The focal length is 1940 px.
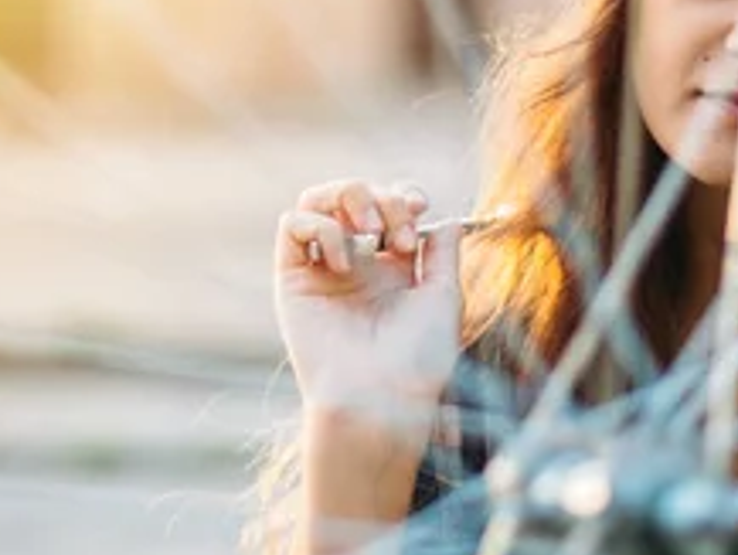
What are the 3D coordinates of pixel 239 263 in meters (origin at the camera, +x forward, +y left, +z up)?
(7.53, 0.50, 0.05)

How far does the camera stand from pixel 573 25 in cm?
129

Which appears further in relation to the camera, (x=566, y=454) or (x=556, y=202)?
(x=556, y=202)

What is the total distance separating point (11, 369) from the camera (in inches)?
200

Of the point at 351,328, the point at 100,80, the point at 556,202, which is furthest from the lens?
the point at 100,80

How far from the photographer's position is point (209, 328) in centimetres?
585

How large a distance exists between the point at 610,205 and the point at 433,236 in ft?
0.90

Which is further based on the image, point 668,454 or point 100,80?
point 100,80

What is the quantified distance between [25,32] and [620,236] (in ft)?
44.5

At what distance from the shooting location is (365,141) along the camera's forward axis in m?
1.17

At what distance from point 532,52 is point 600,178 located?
12cm

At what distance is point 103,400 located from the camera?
4617 mm

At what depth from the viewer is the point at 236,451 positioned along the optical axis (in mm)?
3961

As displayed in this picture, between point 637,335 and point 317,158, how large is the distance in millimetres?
9506

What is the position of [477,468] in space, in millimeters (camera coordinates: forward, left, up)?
(1261, -70, -122)

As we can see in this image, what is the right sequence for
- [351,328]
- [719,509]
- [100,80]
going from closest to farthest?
[719,509] < [351,328] < [100,80]

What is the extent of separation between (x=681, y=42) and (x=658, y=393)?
29 centimetres

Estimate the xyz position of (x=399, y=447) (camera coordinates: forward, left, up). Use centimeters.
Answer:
(109, -2, -9)

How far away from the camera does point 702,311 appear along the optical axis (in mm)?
1334

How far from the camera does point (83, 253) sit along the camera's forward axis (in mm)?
7995

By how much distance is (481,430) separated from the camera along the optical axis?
121 cm

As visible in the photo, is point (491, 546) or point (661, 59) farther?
point (661, 59)

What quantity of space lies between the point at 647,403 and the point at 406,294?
150mm
